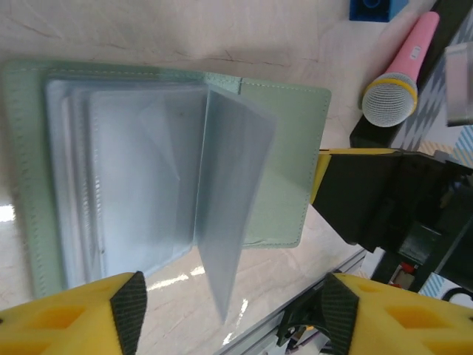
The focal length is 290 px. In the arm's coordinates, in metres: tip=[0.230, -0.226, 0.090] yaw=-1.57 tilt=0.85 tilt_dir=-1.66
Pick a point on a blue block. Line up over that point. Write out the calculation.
Blue block: pixel (366, 11)
Going straight down, the gripper lands at: (119, 205)
Error right in the picture ≈ 0.217 m
Error up in the picture ≈ 0.077 m
Picture right, in the arm's axes = (cos(yaw), sin(yaw)) = (cos(-1.57), sin(-1.57)) = (0.001, -1.000)
Picture up, in the arm's axes = (-sin(yaw), cos(yaw)) = (1.000, 0.001)
Move = error right * picture right + error up * picture up = 0.217 * (0.001, -1.000) + 0.077 * (1.000, 0.001) = (0.077, -0.217) m
Goal = tip + move = (0.230, -0.226) + (0.077, -0.217) = (0.307, -0.443) m
Distance to move = sqrt(0.077^2 + (-0.217)^2) = 0.230 m
Lined up before moving (within 0.02 m)? 0.230 >= 0.02, so no
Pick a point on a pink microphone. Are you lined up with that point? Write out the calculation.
Pink microphone: pixel (389, 99)
Going straight down, the gripper lands at: (119, 205)
Error right in the picture ≈ 0.274 m
Error up in the picture ≈ 0.000 m
Picture right, in the arm's axes = (cos(yaw), sin(yaw)) = (cos(-1.57), sin(-1.57)) = (0.001, -1.000)
Picture up, in the arm's axes = (-sin(yaw), cos(yaw)) = (1.000, 0.001)
Move = error right * picture right + error up * picture up = 0.274 * (0.001, -1.000) + 0.000 * (1.000, 0.001) = (0.000, -0.274) m
Goal = tip + move = (0.230, -0.226) + (0.000, -0.274) = (0.230, -0.500) m
Distance to move = sqrt(0.000^2 + (-0.274)^2) = 0.274 m
Lined up (within 0.02 m)? 0.274 >= 0.02, so no
